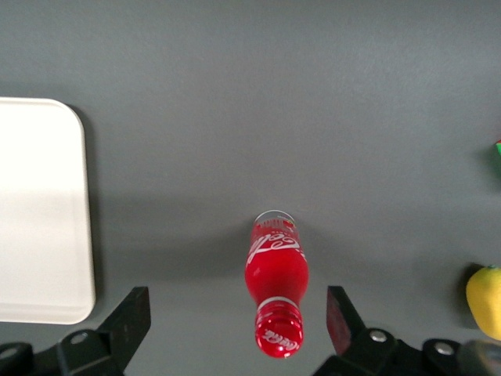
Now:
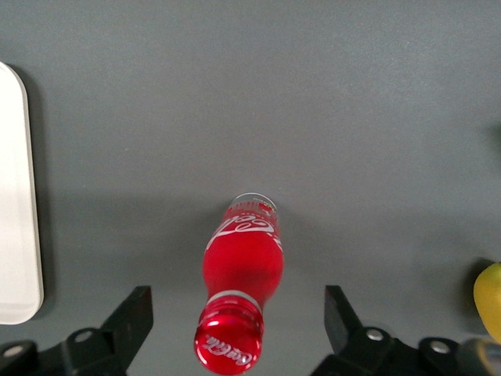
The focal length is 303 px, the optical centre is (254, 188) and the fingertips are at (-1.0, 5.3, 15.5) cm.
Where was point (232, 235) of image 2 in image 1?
[269, 252]
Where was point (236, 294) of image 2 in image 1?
[281, 300]
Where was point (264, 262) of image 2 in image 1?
[297, 273]
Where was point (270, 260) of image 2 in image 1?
[300, 271]
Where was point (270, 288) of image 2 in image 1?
[301, 293]
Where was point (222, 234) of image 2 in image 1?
[261, 251]
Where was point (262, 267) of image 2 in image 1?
[296, 277]
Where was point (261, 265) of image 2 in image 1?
[294, 276]
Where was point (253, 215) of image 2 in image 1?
[281, 233]
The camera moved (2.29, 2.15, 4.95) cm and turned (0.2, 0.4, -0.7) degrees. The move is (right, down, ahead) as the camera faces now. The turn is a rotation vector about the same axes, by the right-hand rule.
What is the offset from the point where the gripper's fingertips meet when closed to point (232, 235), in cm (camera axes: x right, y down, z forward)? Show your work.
In image 1: (269, 252)
Lens distortion: small
Without the rotation = (269, 252) rotated by (-0.2, -0.4, 0.7) degrees = (266, 253)
Shift in x = 266 - 232 = 34 px
Pixels from centre = 266 - 254 = 12 px
Depth = (focal length × move right - pixels from centre × move ahead) / shift = (303 × 2.29 - 12 × 4.95) / 34 = (693.87 - 59.4) / 34 = 634.47 / 34 = 18.7 cm
Right of the camera = (x - centre x) × depth / focal length = (232 - 254) × 18.7 / 303 = -1.4 cm
Down from the camera = (y - centre y) × depth / focal length = (235 - 188) × 18.7 / 303 = 2.9 cm
From the fingertips = (right, down, depth) - fingertips = (-1.4, 2.9, 18.7) - (-1.0, 5.3, 15.5) = (-0.4, -2.4, 3.2) cm
If I closed now, would that point be between the fingertips? no
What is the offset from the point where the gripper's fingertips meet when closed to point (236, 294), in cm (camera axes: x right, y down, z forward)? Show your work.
In image 1: (281, 300)
Lens distortion: small
Without the rotation = (281, 300) rotated by (-0.2, -0.4, 0.7) degrees = (278, 301)
Shift in x = 278 - 236 = 42 px
Pixels from centre = 278 - 254 = 24 px
Depth = (focal length × move right - pixels from centre × move ahead) / shift = (303 × 2.29 - 24 × 4.95) / 42 = (693.87 - 118.8) / 42 = 575.07 / 42 = 13.7 cm
Right of the camera = (x - centre x) × depth / focal length = (236 - 254) × 13.7 / 303 = -0.8 cm
Down from the camera = (y - centre y) × depth / focal length = (294 - 188) × 13.7 / 303 = 4.8 cm
From the fingertips = (right, down, depth) - fingertips = (-0.8, 4.8, 13.7) - (-1.0, 5.3, 15.5) = (0.2, -0.5, -1.8) cm
If I closed now, would that point be between the fingertips? yes
